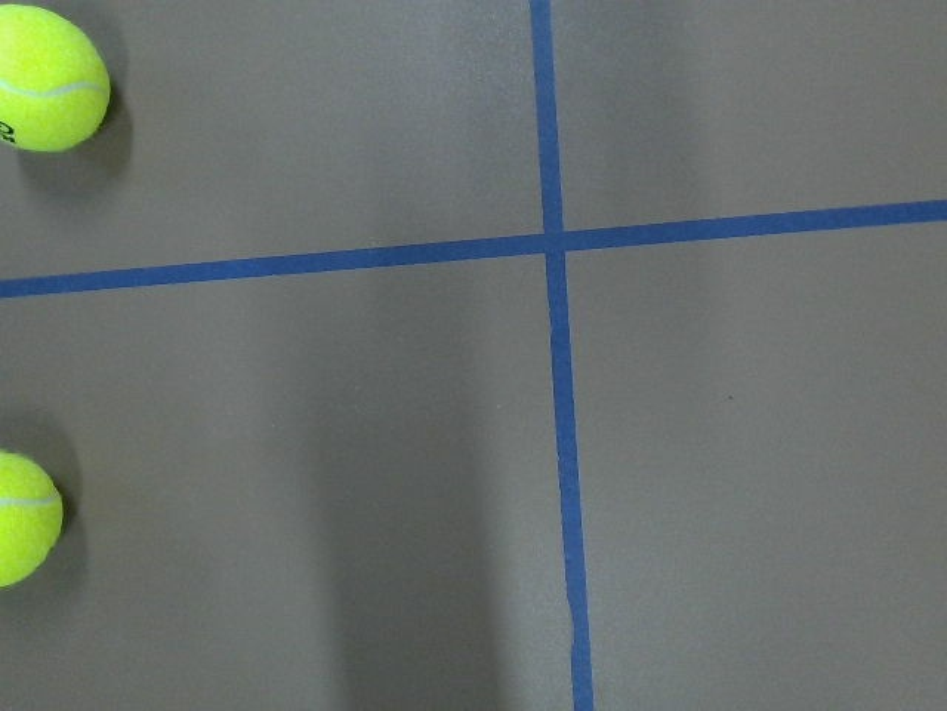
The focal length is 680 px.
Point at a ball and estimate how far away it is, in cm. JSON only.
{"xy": [31, 502], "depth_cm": 33.5}
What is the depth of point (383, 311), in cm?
35.9
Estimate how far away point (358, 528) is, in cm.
36.0
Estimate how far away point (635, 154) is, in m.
0.34
